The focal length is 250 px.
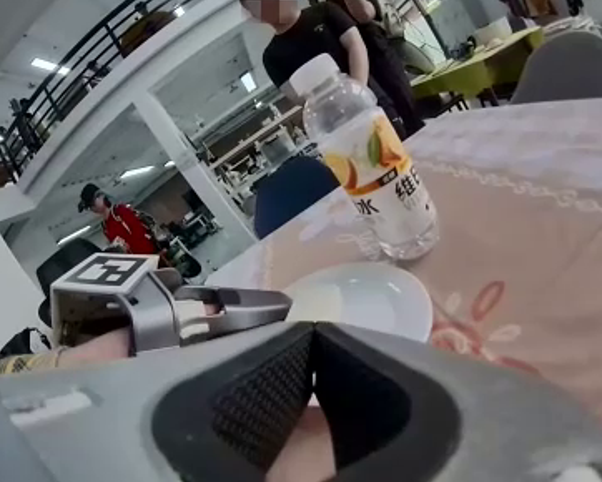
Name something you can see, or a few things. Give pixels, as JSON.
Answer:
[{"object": "plate", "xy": [363, 298]}]

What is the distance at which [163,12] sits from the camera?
2158mm

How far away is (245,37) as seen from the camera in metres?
2.524

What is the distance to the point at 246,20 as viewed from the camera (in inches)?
84.05

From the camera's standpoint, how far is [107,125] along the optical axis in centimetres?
239.3

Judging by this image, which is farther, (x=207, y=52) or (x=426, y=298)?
(x=207, y=52)

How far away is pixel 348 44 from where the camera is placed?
32.11 inches

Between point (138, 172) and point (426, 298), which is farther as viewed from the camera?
point (138, 172)

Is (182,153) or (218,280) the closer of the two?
(218,280)

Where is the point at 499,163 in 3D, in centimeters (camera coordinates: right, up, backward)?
(22.6, 8.0, -23.0)

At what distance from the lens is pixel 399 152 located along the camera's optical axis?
0.582 ft

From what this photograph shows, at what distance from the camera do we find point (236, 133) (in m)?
3.037

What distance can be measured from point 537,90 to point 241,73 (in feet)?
13.972

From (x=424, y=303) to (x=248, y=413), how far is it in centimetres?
14.2

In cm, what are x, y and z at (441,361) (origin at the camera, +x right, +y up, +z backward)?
(4.3, -3.9, -7.1)

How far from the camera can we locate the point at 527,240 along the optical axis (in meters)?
0.148

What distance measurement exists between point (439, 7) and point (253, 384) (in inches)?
204.21

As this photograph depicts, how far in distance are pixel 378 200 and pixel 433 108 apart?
217.7 centimetres
